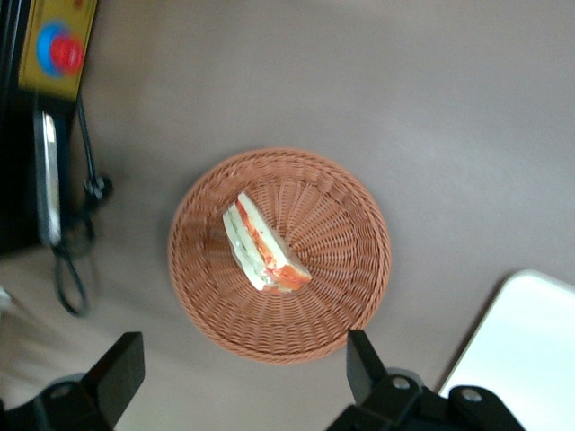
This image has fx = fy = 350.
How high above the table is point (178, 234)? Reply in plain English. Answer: It's 5.4 centimetres up.
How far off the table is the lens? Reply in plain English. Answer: The camera is at 50.1 centimetres.
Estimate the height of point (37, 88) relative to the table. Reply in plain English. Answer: Its height is 7.8 centimetres.
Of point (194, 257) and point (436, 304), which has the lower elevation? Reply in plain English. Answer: It's point (436, 304).
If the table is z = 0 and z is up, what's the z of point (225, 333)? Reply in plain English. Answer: Its height is 4.7 centimetres.
